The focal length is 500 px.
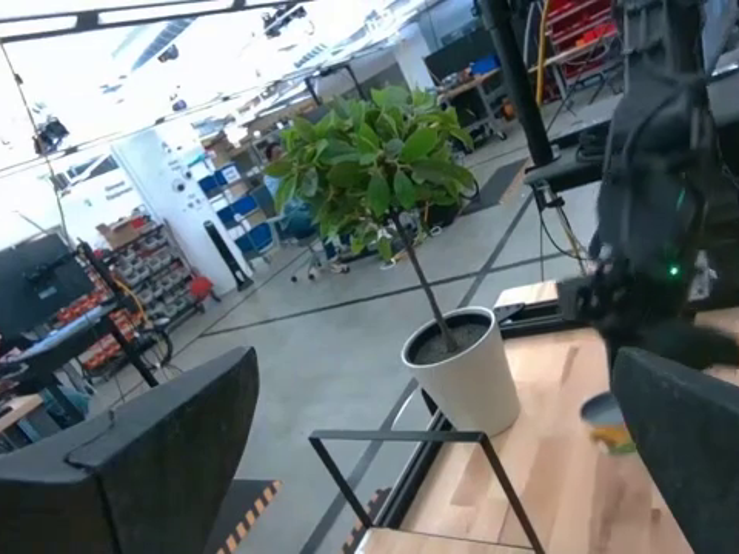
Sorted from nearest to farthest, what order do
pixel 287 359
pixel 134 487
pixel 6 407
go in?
pixel 134 487 → pixel 6 407 → pixel 287 359

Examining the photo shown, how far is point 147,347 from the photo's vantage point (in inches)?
142.42

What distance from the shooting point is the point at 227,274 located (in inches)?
245.94

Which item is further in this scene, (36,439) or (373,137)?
(36,439)

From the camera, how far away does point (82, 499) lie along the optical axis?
0.185 ft

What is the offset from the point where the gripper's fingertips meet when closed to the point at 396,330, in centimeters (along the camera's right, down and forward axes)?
(18.4, 36.5, 349.5)

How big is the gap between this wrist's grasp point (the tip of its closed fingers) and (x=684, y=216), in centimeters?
33.4

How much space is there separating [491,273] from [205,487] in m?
3.66

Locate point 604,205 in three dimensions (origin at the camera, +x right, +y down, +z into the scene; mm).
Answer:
(189, -57, 390)

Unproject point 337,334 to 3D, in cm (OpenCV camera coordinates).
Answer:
(-24.9, 46.9, 405.8)

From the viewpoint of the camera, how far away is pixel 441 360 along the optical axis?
65.5cm

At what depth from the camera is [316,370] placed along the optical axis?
11.904 ft

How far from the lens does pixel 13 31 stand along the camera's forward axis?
297.5 cm

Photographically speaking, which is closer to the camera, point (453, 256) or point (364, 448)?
point (364, 448)

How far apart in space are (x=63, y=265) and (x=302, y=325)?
2060 mm

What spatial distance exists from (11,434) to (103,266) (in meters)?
1.12

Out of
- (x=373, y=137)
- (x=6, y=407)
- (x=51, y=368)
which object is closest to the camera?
(x=373, y=137)

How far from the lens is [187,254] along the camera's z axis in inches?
237.16

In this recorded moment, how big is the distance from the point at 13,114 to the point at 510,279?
463.3cm

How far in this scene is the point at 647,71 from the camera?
446 millimetres

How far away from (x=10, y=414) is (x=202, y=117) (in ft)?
13.70

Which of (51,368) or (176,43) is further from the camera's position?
(176,43)

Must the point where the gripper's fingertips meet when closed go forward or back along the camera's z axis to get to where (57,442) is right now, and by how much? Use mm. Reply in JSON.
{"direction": "back", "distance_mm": 43}

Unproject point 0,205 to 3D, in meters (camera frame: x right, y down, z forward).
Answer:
(-3.345, -0.649, 4.662)

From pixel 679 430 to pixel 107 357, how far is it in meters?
4.46

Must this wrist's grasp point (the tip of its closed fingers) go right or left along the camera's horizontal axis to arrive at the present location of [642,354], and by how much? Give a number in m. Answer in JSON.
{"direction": "right", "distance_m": 0.039}

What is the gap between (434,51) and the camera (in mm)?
5717
